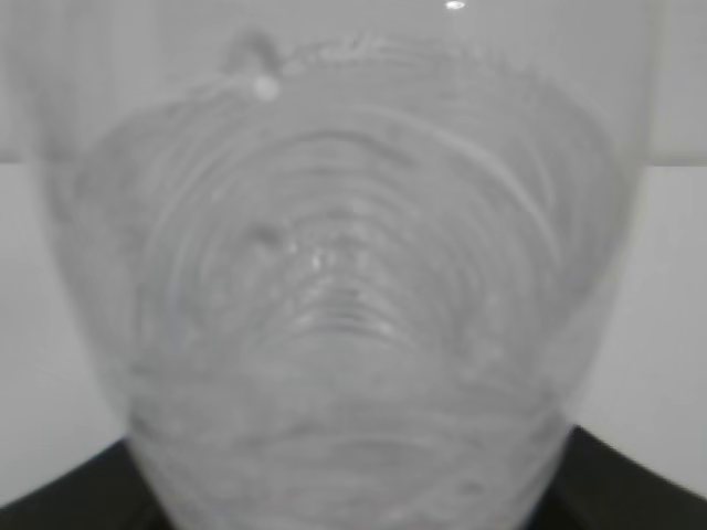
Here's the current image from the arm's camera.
A string stretched from pixel column 46, row 435 to pixel column 4, row 382 would measure 5.1 cm.
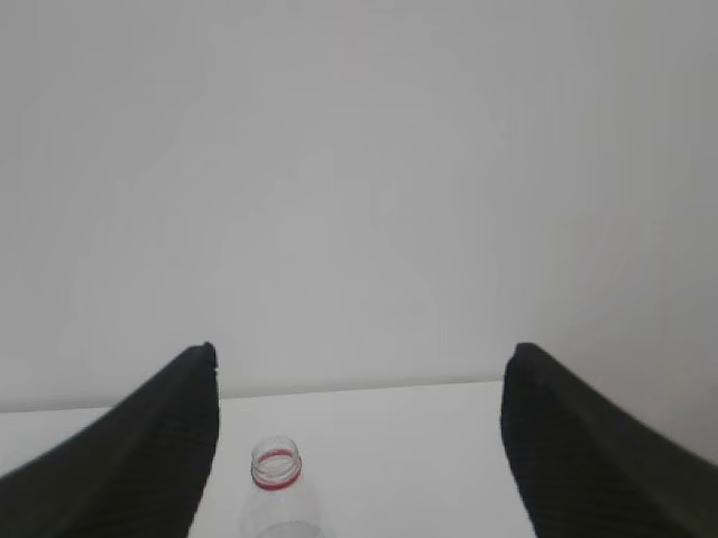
A string stretched from pixel column 290, row 417 to pixel column 554, row 202 would measure 40.9 cm.
